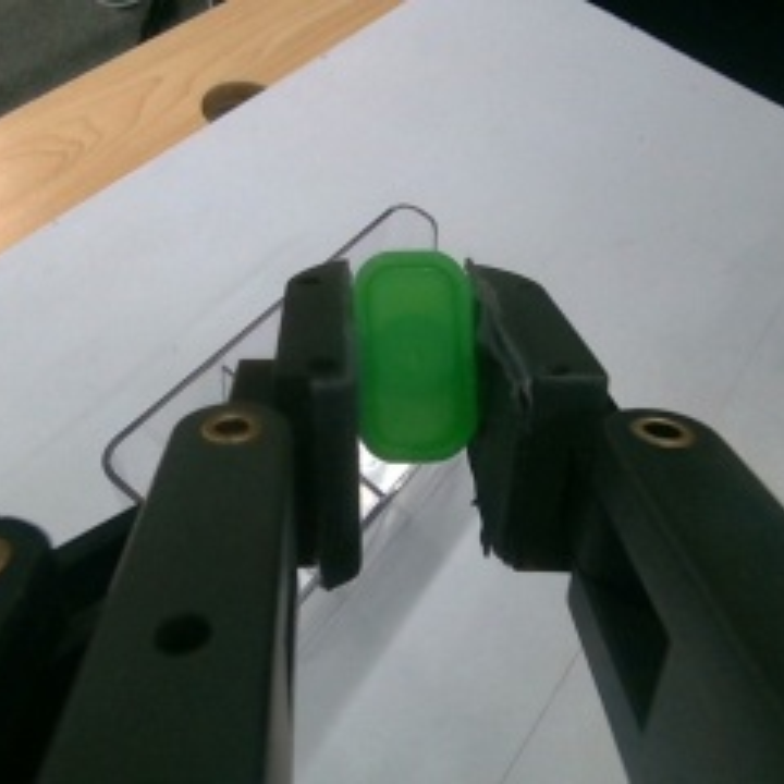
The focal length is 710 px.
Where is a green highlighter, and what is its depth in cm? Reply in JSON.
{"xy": [413, 298], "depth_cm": 10.4}
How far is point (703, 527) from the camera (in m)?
0.07
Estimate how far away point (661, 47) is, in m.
0.48
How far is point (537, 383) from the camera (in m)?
0.09
